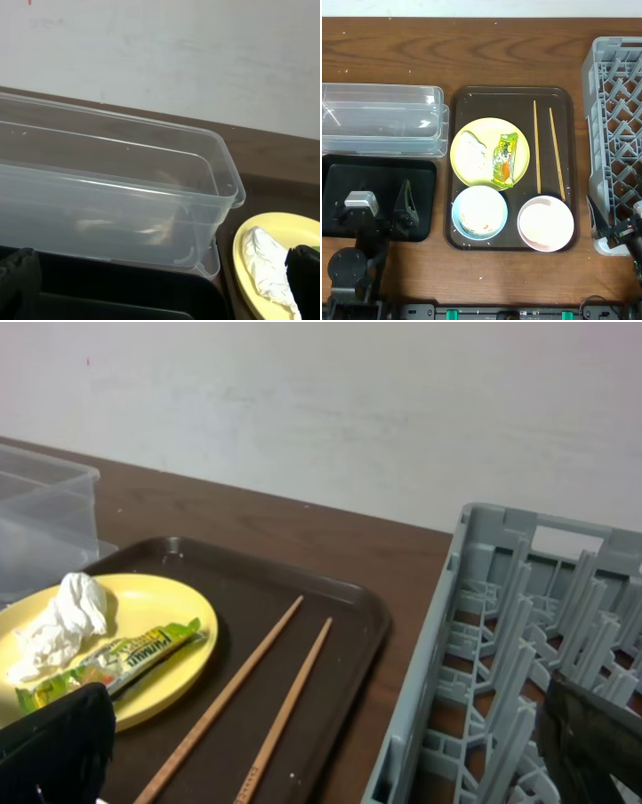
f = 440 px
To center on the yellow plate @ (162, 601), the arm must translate left.
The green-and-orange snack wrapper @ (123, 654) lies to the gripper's left.
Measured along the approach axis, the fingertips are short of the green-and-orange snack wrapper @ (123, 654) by 19.7 cm.
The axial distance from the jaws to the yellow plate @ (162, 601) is 28.1 cm.
